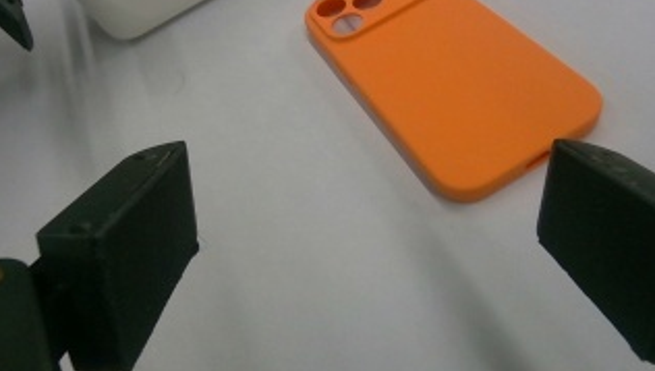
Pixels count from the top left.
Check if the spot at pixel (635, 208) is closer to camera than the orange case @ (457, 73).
Yes
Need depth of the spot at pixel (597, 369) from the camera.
It's 13.6 cm away.
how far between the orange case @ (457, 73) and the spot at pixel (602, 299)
Roughly 13.4 cm.
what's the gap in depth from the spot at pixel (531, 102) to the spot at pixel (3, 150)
by 10.1 cm
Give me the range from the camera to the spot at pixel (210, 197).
Estimated at 21.4 cm.
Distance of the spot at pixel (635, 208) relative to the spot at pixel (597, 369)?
Close to 8.6 cm.
